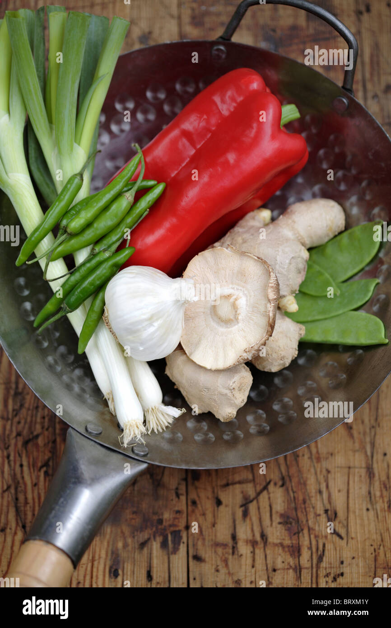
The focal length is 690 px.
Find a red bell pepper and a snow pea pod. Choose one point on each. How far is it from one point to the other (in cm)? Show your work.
Red bell pepper: pixel (212, 164), depth ≈ 43.8 cm
Snow pea pod: pixel (334, 302), depth ≈ 45.9 cm
Gap in the image plane ≈ 11.9 cm
Depth gap = 45.9 - 43.8 = 2.1 cm
Straight-line distance = √(gap in the image plane² + depth gap²) = √(11.9² + 2.1²) = 12.1 cm
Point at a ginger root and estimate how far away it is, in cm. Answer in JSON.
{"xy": [287, 237], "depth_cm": 44.6}
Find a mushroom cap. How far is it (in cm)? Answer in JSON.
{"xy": [228, 307], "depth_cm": 42.2}
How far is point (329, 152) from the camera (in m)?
0.482
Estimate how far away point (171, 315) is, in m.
0.410
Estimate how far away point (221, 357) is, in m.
0.420
